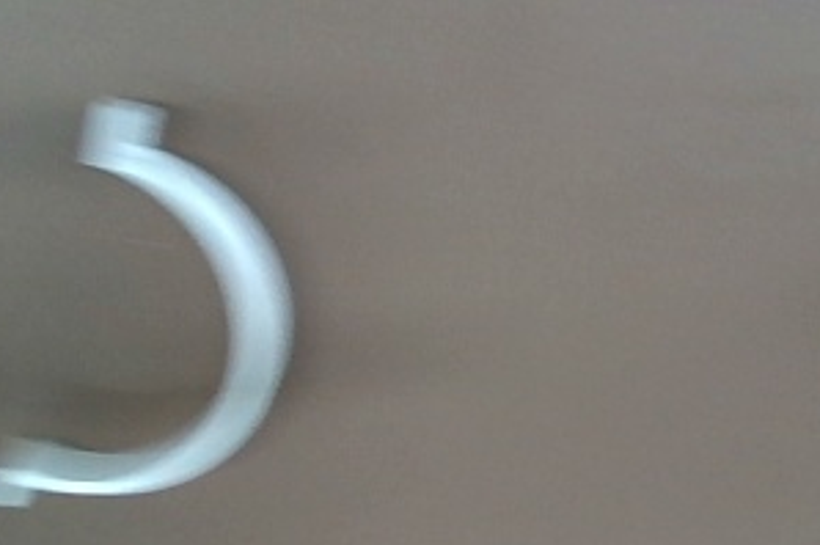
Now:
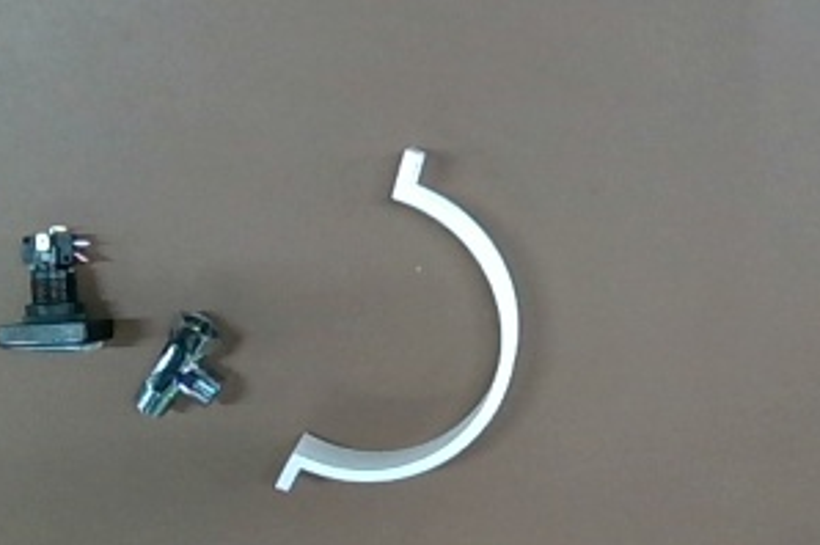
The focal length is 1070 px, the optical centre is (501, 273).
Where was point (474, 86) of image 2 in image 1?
[202, 23]
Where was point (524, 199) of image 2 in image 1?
[273, 159]
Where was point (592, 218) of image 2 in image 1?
[357, 181]
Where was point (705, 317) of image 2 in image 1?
[495, 292]
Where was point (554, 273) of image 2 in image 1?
[315, 246]
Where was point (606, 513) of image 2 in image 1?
[393, 509]
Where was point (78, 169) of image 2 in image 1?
out of view
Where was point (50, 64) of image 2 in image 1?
out of view
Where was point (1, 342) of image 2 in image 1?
out of view
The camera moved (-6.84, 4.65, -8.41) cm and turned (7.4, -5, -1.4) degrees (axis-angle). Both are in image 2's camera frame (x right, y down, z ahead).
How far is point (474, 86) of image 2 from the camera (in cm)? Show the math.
Match in image 1: (202, 23)
Lens distortion: small
Without the rotation = (202, 23) rotated by (-7.4, 5, 1.4) degrees = (310, 163)
Disparity in x = 310 - 474 = -164 px
Pixels from centre = 310 - 501 = -191 px
Depth = (focal length × move right - pixels from centre × move ahead) / disparity = (1070 × (-6.84) - (-191) × (-8.41)) / (-164) = (-7318.8 - 1606.31) / (-164) = -8925.11 / (-164) = 54.4 cm
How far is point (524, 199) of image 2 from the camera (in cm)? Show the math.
Match in image 1: (273, 159)
Lens distortion: small
Without the rotation = (273, 159) rotated by (-7.4, 5, 1.4) degrees = (371, 294)
Disparity in x = 371 - 524 = -153 px
Pixels from centre = 371 - 501 = -130 px
Depth = (focal length × move right - pixels from centre × move ahead) / disparity = (1070 × (-6.84) - (-130) × (-8.41)) / (-153) = (-7318.8 - 1093.3) / (-153) = -8412.1 / (-153) = 55.0 cm
